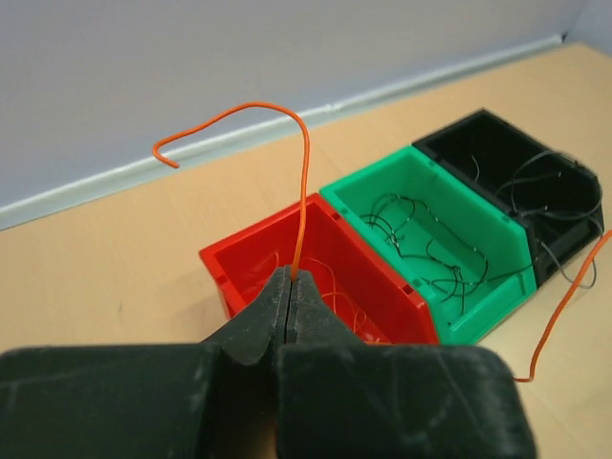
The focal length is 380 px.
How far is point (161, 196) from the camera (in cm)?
44.5
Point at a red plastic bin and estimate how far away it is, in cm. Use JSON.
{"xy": [375, 301], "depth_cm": 32.4}
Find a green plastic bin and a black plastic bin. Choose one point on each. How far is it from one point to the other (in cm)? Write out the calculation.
Green plastic bin: pixel (464, 258), depth ≈ 38.1 cm
Black plastic bin: pixel (481, 148), depth ≈ 43.9 cm
Gap in the image plane ≈ 13.4 cm
Depth gap = 43.9 − 38.1 = 5.8 cm
Distance = √(gap in the image plane² + depth gap²) = √(13.4² + 5.8²) = 14.6 cm
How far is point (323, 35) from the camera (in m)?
0.484
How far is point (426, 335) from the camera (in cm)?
28.6
